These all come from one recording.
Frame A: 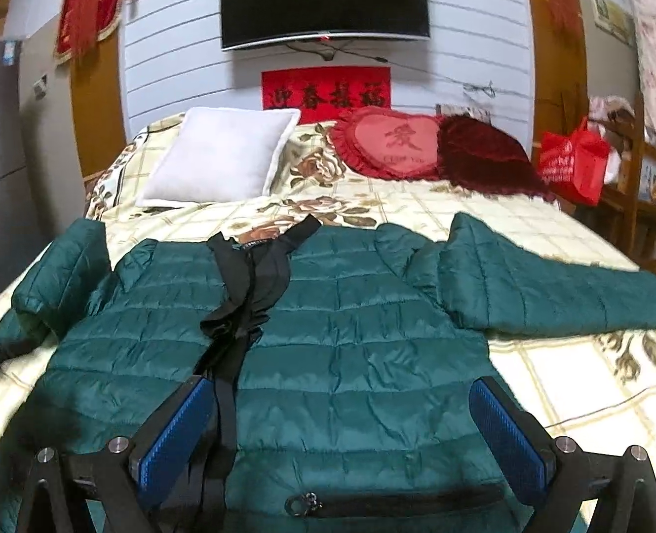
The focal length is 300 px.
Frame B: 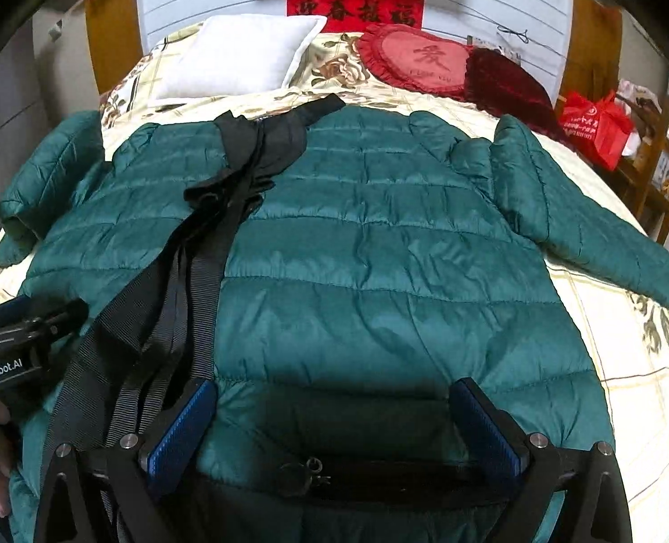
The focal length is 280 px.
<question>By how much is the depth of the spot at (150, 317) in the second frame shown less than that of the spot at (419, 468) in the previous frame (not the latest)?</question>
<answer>3.3 cm</answer>
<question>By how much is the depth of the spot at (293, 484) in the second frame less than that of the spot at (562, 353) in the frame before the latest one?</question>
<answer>15.8 cm</answer>
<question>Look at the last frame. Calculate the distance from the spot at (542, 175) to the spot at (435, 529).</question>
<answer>25.2 cm</answer>
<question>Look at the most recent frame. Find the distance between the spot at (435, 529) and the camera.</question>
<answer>5.6 cm</answer>
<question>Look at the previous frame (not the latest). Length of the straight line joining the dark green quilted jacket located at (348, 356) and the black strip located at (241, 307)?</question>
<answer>11.2 cm</answer>
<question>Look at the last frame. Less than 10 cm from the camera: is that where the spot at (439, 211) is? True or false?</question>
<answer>False</answer>
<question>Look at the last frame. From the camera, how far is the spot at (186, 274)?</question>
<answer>12.1 cm</answer>
